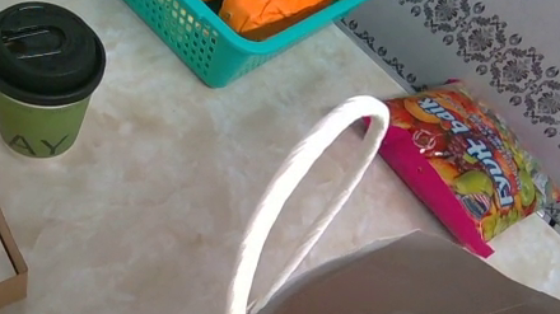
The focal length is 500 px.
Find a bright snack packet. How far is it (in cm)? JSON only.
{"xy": [453, 151], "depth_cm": 54.6}
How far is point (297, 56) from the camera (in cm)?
62.2
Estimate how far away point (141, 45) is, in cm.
54.6
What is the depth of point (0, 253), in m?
0.371
